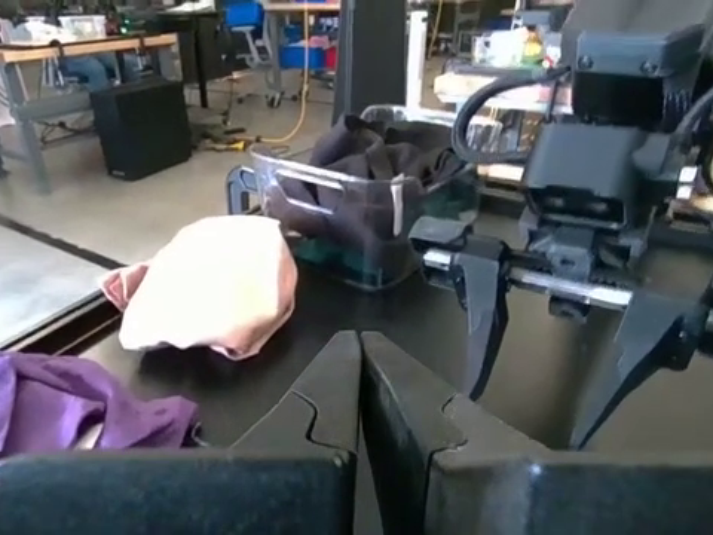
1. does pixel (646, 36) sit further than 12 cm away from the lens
Yes
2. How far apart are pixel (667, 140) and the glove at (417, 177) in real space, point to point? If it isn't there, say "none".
none
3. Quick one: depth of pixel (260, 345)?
Approximately 35.3 cm
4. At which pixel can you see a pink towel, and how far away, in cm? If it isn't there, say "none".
(211, 283), 35.0 cm
